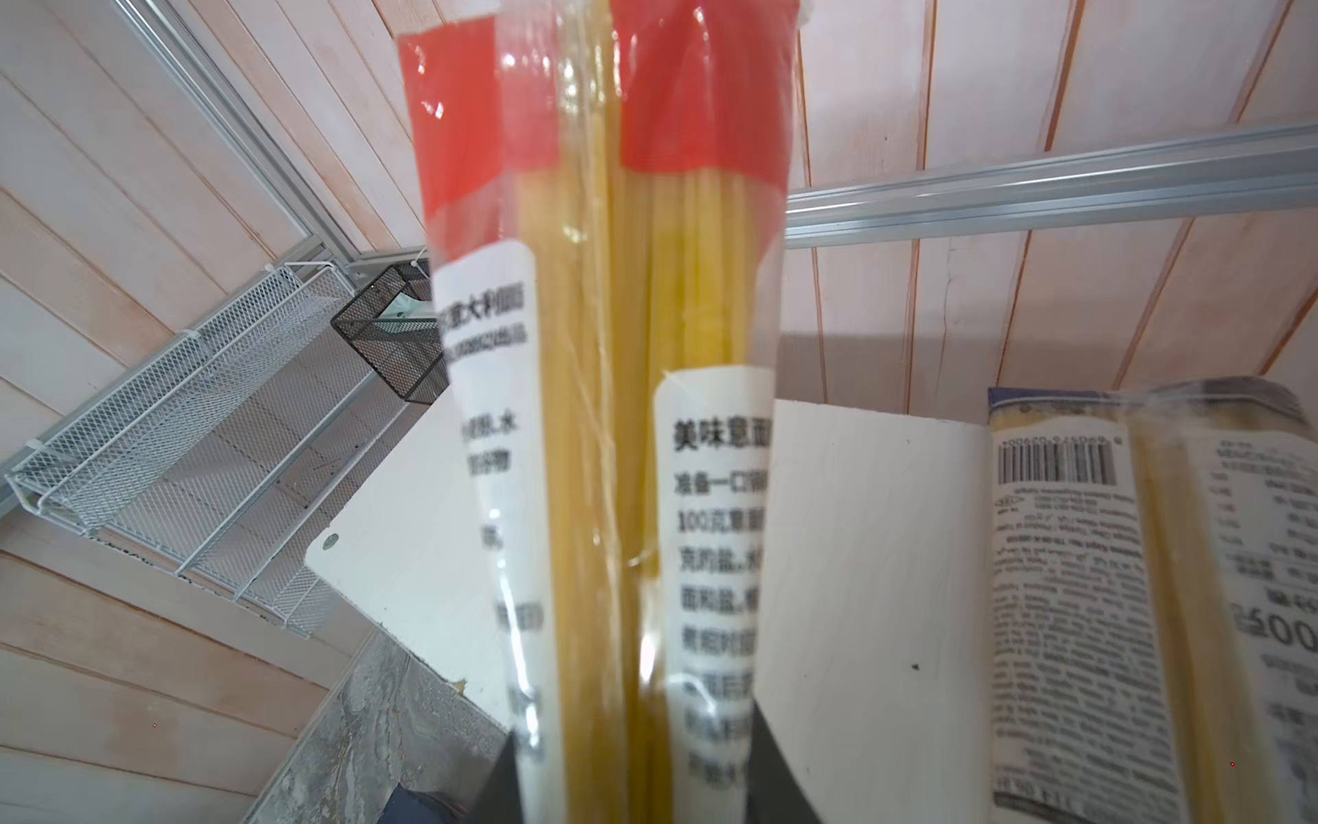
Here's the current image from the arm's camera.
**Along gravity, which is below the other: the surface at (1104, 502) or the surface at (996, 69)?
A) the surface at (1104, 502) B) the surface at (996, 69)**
A

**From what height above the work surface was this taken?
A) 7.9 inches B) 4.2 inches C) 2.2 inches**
A

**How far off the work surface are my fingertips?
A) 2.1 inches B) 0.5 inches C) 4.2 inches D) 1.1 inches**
C

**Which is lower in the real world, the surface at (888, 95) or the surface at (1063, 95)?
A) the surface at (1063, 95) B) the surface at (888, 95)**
A

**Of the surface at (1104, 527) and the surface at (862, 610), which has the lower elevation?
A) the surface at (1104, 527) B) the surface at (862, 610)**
B

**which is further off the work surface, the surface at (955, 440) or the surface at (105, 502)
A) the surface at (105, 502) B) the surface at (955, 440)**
A

